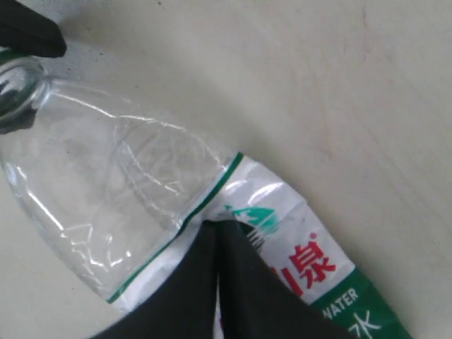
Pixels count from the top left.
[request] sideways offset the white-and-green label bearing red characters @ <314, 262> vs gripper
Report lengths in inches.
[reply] right: 1.0 inches
